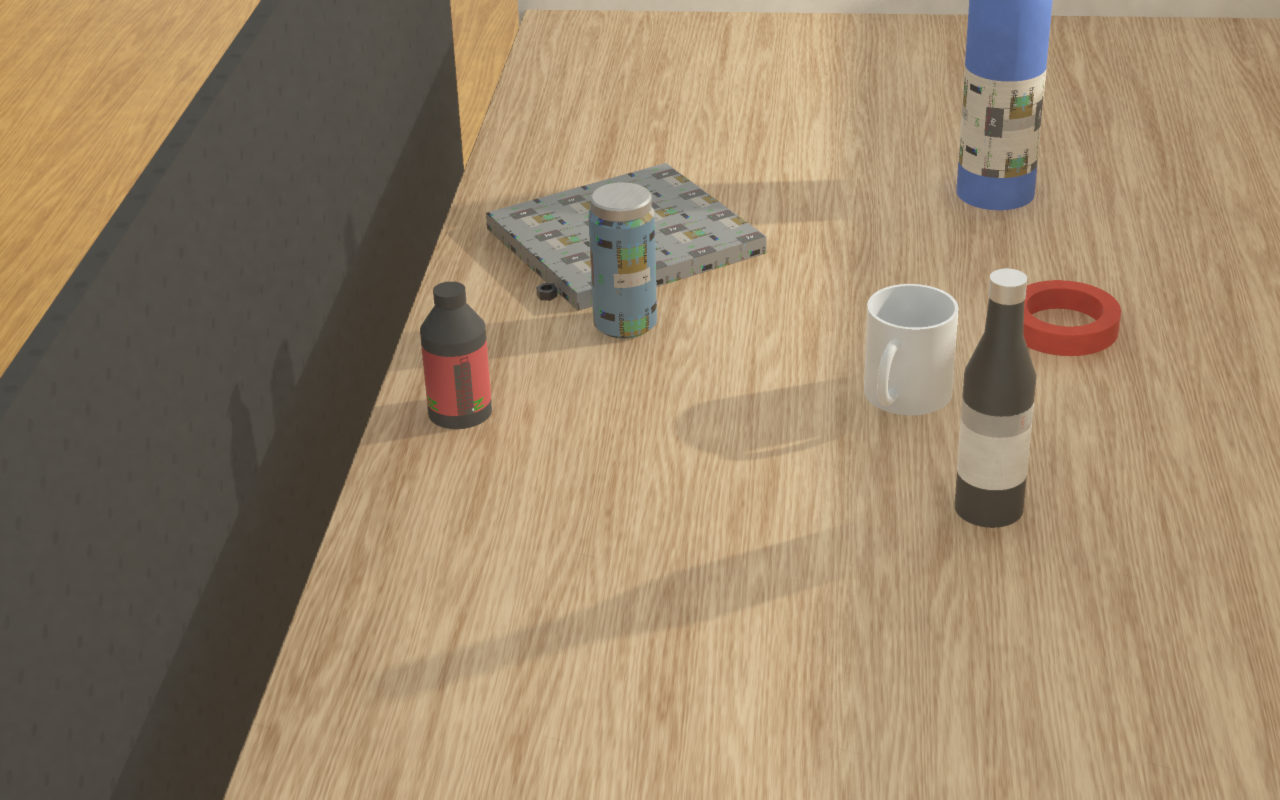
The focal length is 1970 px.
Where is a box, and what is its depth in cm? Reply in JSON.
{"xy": [680, 232], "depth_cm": 213.4}
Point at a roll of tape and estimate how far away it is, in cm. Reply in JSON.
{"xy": [1070, 335], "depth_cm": 192.9}
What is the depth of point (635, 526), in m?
1.724
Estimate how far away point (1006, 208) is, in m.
2.204
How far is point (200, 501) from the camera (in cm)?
173.0
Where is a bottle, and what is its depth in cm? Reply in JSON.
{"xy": [997, 411], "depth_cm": 164.4}
